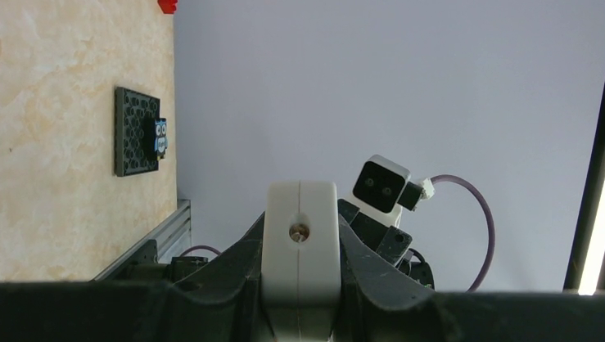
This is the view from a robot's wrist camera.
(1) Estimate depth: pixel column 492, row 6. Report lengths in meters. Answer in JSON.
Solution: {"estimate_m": 0.746}
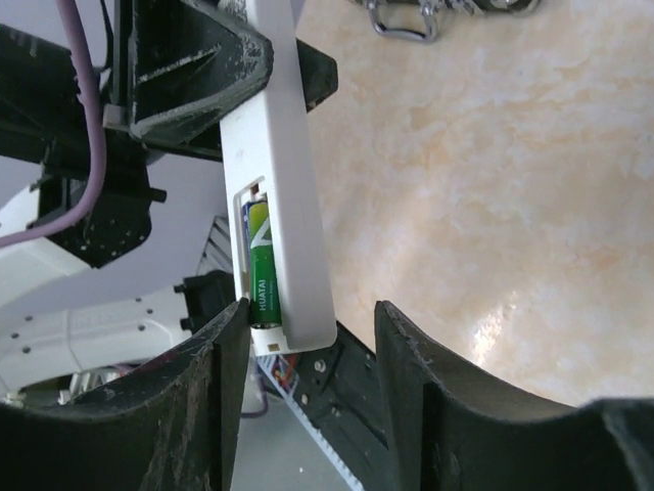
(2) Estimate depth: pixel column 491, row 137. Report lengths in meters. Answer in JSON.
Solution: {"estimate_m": 0.398}
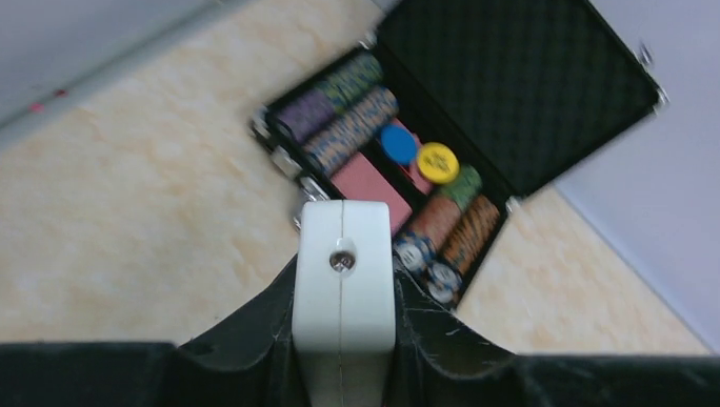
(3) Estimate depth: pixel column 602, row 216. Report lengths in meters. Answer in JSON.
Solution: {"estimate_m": 0.767}
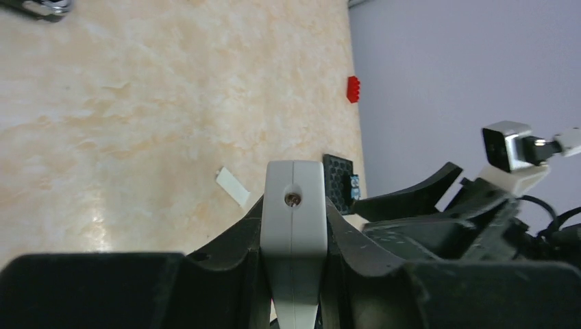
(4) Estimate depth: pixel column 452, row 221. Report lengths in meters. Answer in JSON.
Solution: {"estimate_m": 0.245}
